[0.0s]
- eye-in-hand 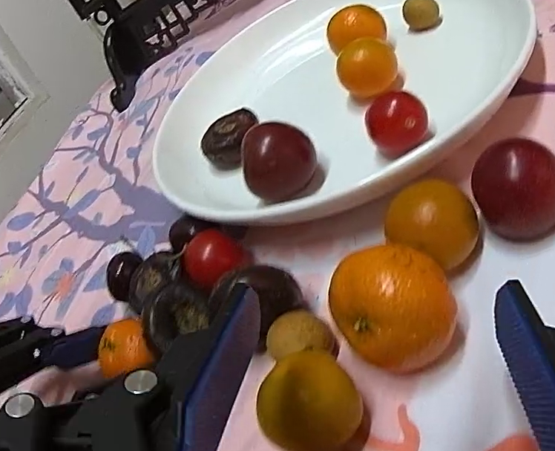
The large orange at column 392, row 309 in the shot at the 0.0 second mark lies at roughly thirteen centimetres from the camera.
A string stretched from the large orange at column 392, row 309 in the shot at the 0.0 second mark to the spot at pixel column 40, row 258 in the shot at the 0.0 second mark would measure thirty-six centimetres.
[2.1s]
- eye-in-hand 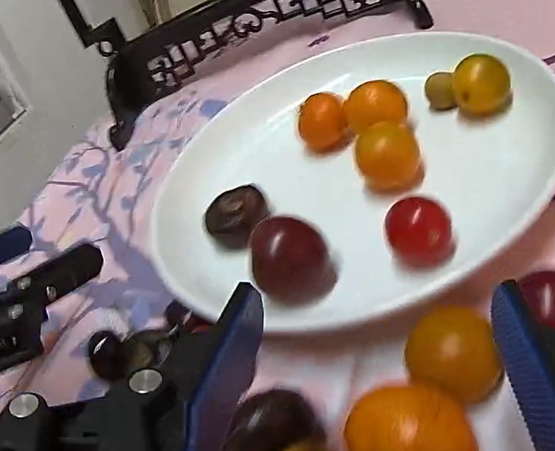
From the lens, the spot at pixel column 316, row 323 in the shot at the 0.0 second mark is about seventeen centimetres away.
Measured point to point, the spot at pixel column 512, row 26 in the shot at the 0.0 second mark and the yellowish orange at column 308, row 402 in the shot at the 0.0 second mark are twenty-two centimetres apart.
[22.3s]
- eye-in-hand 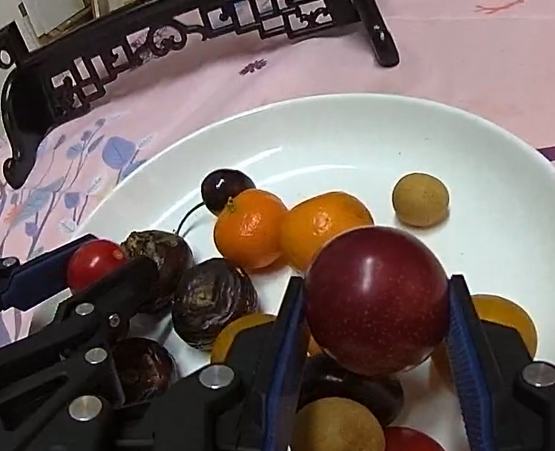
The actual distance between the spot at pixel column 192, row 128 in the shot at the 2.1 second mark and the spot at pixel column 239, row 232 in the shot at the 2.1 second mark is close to twenty-two centimetres.
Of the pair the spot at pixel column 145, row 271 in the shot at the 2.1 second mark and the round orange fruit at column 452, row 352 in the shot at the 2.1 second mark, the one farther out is the spot at pixel column 145, row 271 in the shot at the 2.1 second mark.
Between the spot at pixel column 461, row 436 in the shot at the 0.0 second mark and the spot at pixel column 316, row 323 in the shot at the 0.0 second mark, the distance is seven centimetres.
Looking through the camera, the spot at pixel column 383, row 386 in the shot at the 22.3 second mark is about thirteen centimetres away.
